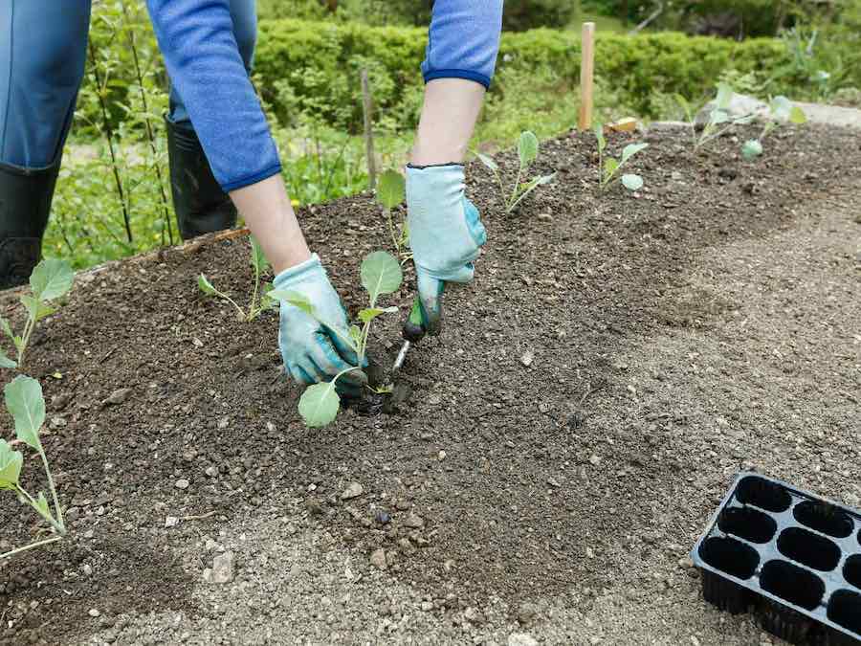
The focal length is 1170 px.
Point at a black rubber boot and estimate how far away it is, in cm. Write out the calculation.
Pixel: (195, 186)
Opposite edges: (165, 117), (210, 231)
Span in pixels = √((210 - 165)² + (231 - 117)²) = 123 px
Actual span ≈ 19.6 cm
Distance = focal length · actual span / span in pixels = 1170 · 19.6 / 123 = 186.4 cm
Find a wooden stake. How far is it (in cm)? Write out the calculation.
Pixel: (368, 131)
Opposite edges: (364, 70), (373, 189)
Span in pixels = √((373 - 364)² + (189 - 70)²) = 119 px
Actual span ≈ 21.3 cm
Distance = focal length · actual span / span in pixels = 1170 · 21.3 / 119 = 209.4 cm
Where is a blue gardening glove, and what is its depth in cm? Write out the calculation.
Pixel: (441, 234)
Opposite edges: (437, 332), (441, 166)
Span in pixels = √((441 - 437)² + (332 - 166)²) = 166 px
Actual span ≈ 20.1 cm
Distance = focal length · actual span / span in pixels = 1170 · 20.1 / 166 = 141.7 cm
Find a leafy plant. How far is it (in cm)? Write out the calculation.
Pixel: (356, 337)
Opposite edges: (306, 423), (383, 253)
Span in pixels = √((383 - 306)² + (423 - 253)²) = 187 px
Actual span ≈ 22.3 cm
Distance = focal length · actual span / span in pixels = 1170 · 22.3 / 187 = 139.5 cm
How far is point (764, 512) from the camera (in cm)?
129.6
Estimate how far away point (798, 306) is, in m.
1.69
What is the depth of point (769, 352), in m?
1.59
